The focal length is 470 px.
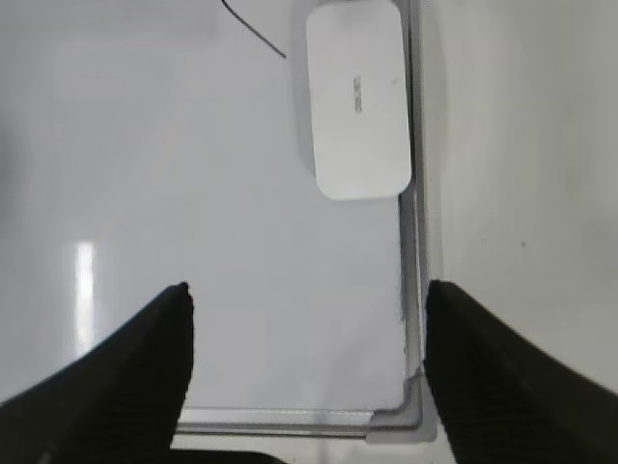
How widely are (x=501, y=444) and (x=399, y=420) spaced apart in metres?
0.266

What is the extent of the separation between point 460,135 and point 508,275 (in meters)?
0.103

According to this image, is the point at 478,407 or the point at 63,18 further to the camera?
the point at 63,18

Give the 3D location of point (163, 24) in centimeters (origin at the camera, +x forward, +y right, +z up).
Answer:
(35.3, -10.9, 14.0)

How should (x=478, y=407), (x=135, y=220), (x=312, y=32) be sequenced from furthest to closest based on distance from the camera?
(x=135, y=220), (x=312, y=32), (x=478, y=407)

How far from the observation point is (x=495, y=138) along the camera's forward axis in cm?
33.2

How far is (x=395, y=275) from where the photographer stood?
0.330 meters

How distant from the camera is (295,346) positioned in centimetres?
33.9

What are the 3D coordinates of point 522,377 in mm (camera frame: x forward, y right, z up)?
(76, 34, -26)

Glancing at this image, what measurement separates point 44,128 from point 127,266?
0.407ft

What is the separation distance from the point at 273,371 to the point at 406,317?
4.02 inches

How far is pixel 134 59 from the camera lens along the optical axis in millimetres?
356

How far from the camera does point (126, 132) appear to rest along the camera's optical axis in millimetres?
356

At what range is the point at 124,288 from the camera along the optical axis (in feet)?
1.165

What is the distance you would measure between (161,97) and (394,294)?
22.2 centimetres

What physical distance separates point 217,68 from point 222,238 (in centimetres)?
12.4

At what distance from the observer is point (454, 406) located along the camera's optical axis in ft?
0.330

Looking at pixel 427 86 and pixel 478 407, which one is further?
pixel 427 86

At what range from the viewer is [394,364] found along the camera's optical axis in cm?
33.0

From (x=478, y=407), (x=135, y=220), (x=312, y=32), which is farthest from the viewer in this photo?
(x=135, y=220)

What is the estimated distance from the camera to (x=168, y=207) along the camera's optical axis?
1.154 ft

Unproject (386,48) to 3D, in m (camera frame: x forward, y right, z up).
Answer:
(0.305, 0.048, 0.106)

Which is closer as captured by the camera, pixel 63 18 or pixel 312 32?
pixel 312 32
